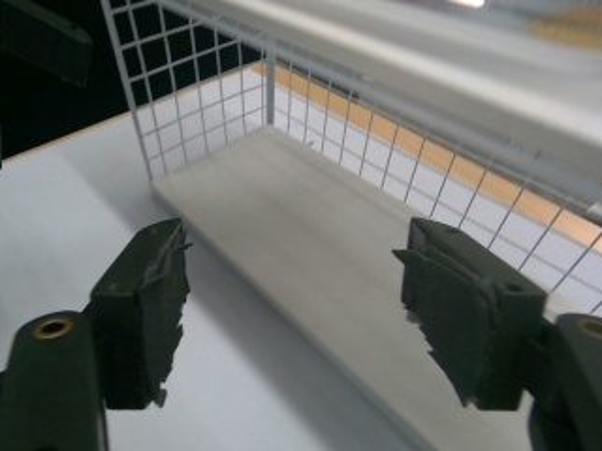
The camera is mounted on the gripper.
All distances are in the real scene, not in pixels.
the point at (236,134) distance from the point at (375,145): 153mm
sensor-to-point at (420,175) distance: 415mm
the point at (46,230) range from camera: 345mm
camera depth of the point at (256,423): 247mm
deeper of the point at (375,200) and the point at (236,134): the point at (236,134)
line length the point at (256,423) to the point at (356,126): 344mm
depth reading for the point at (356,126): 481mm
